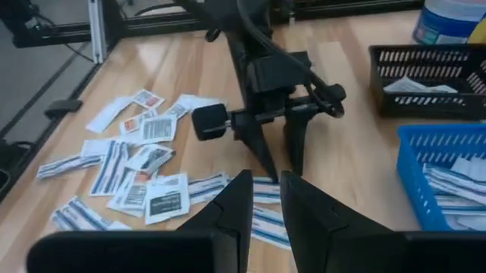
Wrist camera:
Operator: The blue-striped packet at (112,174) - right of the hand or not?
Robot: No.
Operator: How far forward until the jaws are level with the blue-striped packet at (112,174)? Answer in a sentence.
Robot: The gripper's remaining advance to be level with the blue-striped packet at (112,174) is 0.193 m.
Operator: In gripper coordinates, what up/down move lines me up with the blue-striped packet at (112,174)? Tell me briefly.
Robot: The gripper should go 0.106 m down.
